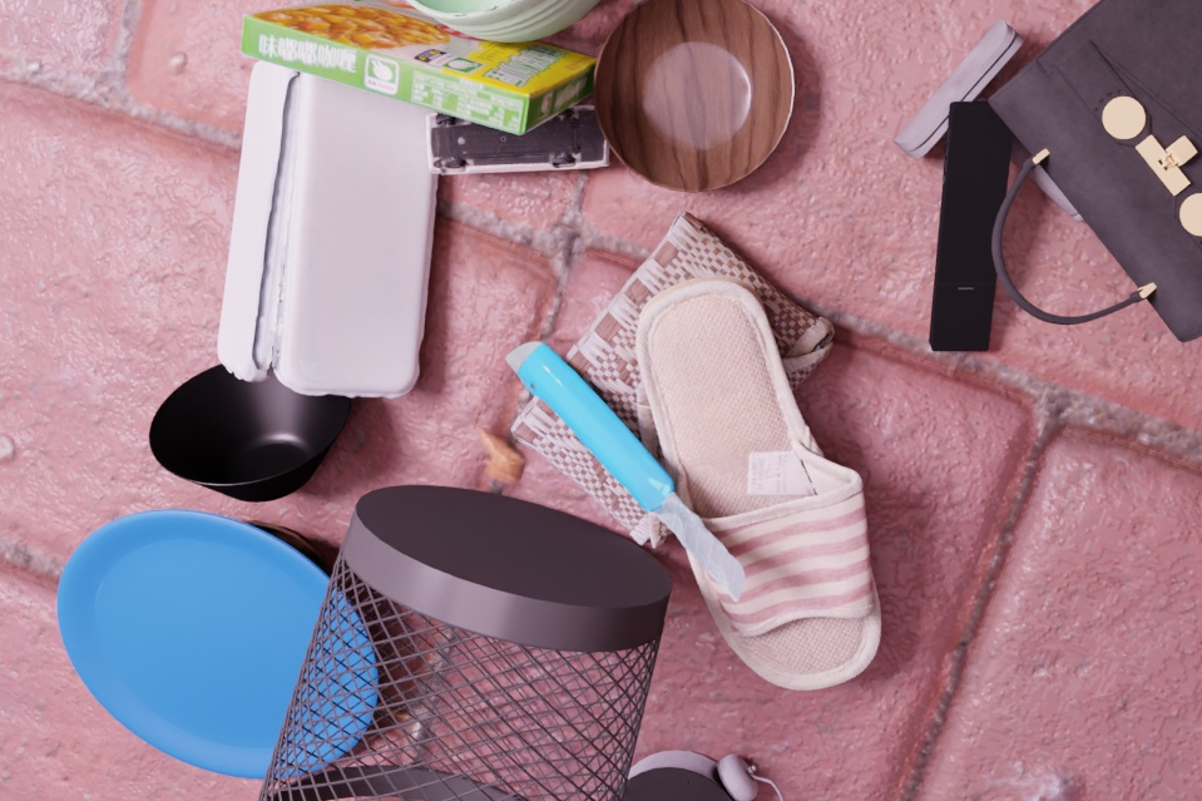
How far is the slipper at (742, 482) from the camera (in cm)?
67.4
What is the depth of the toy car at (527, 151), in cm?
71.4
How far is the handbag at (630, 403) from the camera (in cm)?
71.5
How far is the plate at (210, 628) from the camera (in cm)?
77.9
